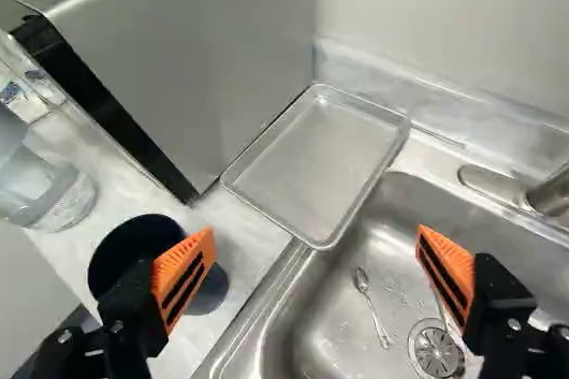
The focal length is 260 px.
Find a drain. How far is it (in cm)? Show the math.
Pixel: (436, 351)
Edges: (414, 368), (454, 341)
Span in pixels = √((454 − 414)² + (368 − 341)²) = 48 px
Physical span ≈ 9.7 cm
Distance = focal length × physical span ÷ span in pixels = 260 × 9.7 ÷ 48 = 52.5 cm
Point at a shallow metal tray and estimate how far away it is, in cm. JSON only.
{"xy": [319, 164], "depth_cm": 48.5}
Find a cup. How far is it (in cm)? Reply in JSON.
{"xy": [134, 239], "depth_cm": 27.3}
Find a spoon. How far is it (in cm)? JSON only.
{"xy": [371, 307], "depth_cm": 53.8}
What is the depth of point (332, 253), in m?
0.484
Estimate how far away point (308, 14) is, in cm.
44.9
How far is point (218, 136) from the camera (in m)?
0.401
